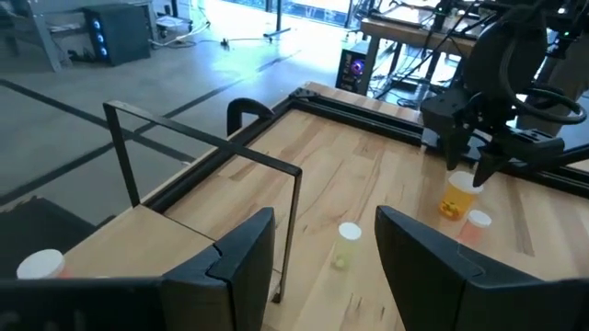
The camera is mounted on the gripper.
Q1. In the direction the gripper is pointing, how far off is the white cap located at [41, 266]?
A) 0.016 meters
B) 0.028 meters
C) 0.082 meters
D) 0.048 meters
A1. C

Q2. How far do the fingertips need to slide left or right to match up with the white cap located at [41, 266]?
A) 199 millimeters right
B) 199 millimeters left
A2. B

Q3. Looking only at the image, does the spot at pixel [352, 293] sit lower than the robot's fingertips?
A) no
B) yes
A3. B

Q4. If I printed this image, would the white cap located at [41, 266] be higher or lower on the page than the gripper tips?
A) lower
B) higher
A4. A

